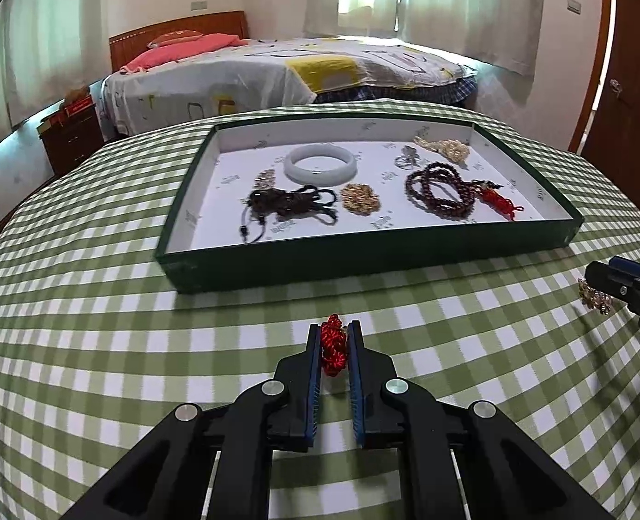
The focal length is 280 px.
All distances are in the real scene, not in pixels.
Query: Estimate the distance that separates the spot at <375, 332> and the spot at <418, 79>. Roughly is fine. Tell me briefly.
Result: I get 1041 mm.
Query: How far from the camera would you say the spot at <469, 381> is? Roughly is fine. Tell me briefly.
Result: About 121 mm from the camera.
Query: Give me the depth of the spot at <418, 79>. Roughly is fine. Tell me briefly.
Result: The depth is 841 mm.
